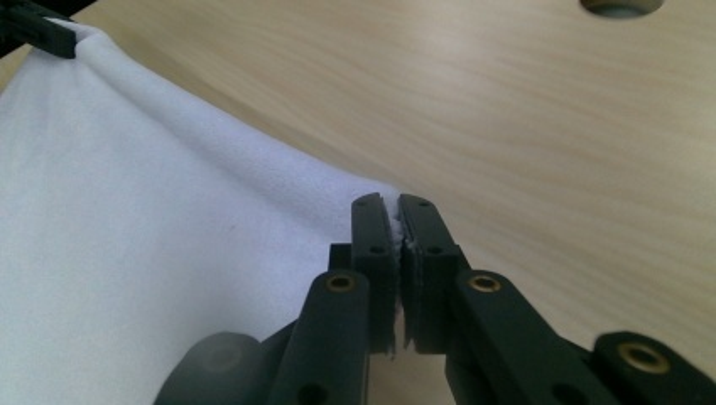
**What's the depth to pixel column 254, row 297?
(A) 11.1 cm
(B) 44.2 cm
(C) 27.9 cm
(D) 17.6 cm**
(D)

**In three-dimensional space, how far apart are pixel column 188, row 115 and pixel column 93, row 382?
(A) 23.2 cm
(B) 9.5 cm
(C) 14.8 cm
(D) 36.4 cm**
(C)

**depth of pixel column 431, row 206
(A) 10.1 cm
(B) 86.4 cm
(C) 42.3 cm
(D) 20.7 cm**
(A)

